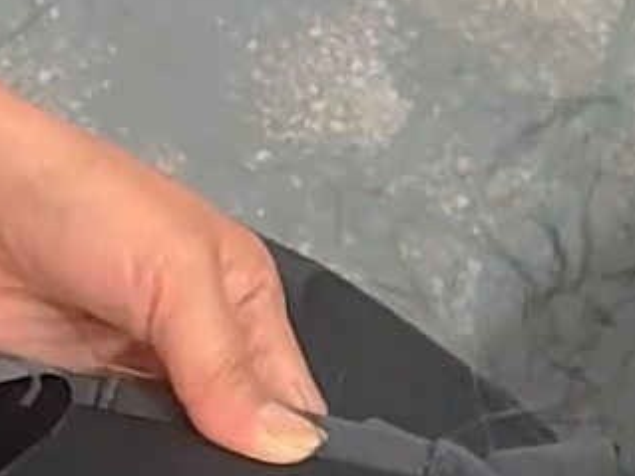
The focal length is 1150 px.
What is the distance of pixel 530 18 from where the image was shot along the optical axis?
127.5 cm

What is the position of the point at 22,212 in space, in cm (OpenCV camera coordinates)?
(-6.3, -0.5, 25.2)

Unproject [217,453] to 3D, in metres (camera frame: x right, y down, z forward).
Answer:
(-0.023, 0.049, 0.261)

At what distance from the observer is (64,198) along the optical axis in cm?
24.9

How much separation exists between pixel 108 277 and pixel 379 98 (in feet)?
3.318

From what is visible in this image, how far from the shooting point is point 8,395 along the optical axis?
243mm

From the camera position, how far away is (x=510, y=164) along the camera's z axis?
3.984 ft

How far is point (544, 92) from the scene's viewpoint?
1.244 meters

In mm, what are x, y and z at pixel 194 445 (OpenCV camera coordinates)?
(-28, 47, 262)

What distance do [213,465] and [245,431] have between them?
12mm

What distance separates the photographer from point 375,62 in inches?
49.48

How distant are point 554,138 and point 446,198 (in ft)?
0.441

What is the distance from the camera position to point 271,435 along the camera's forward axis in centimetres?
25.7

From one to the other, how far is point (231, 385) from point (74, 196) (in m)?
0.053

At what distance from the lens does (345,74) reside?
1250 millimetres

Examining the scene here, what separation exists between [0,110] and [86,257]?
41 mm

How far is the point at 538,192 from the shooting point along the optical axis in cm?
120.2
